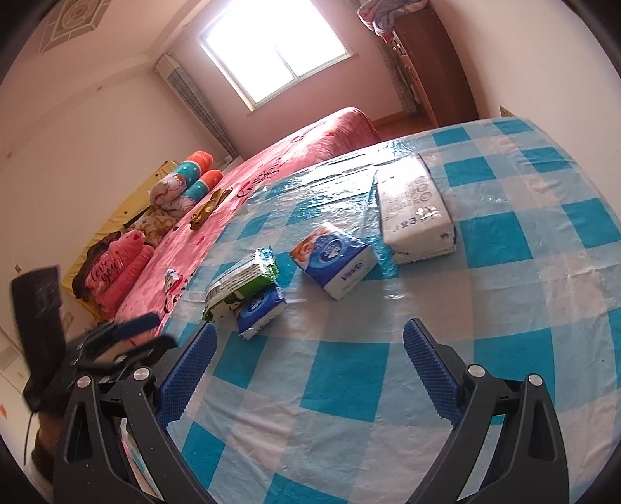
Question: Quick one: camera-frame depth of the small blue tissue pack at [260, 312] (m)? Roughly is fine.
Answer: about 0.21 meters

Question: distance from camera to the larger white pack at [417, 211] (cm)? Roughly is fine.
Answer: about 17 centimeters

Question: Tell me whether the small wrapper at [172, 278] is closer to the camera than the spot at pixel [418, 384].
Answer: no

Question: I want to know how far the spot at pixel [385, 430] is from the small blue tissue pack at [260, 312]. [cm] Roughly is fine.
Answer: about 15 centimeters

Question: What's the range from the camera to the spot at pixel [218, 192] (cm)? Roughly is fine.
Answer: about 131 centimeters

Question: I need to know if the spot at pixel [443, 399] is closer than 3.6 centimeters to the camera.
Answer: no

